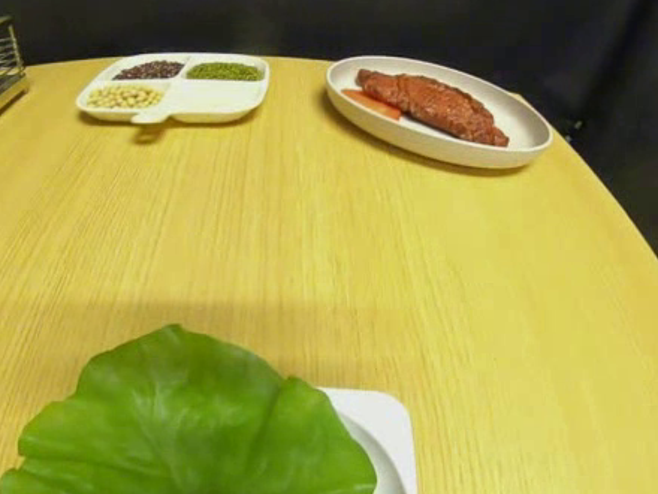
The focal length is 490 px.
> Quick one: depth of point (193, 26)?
0.545 m
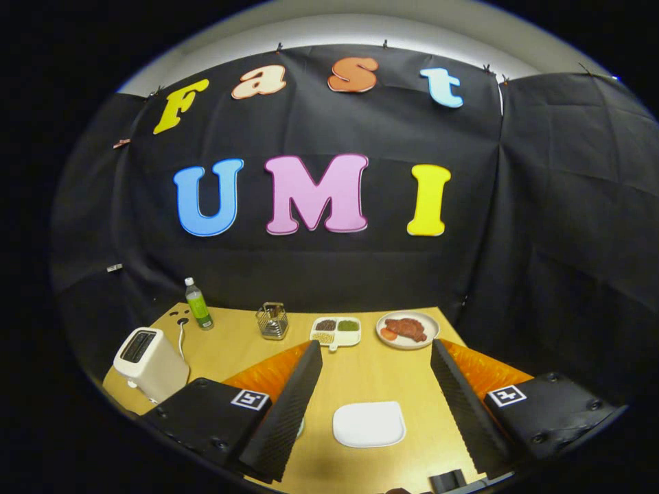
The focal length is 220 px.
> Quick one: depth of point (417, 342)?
0.559 m
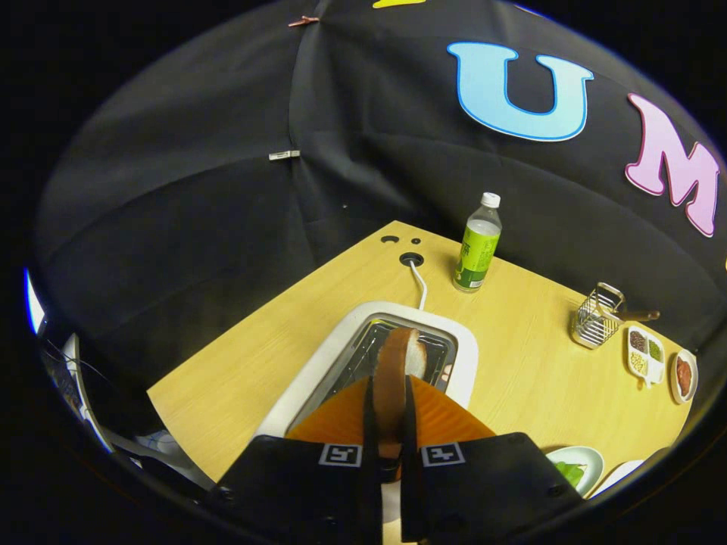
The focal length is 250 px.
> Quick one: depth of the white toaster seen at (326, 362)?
0.172 m
